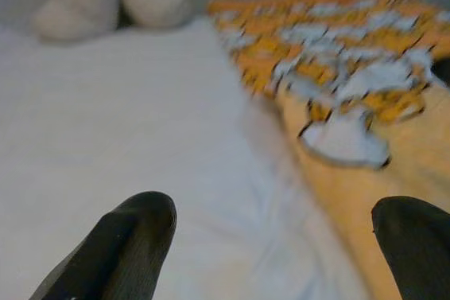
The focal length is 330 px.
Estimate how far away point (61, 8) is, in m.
0.947
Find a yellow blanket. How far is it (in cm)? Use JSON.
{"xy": [294, 47], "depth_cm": 82.9}
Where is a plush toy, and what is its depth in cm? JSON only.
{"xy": [80, 13], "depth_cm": 95.6}
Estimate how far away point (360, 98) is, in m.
0.588
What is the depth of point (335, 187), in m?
0.374
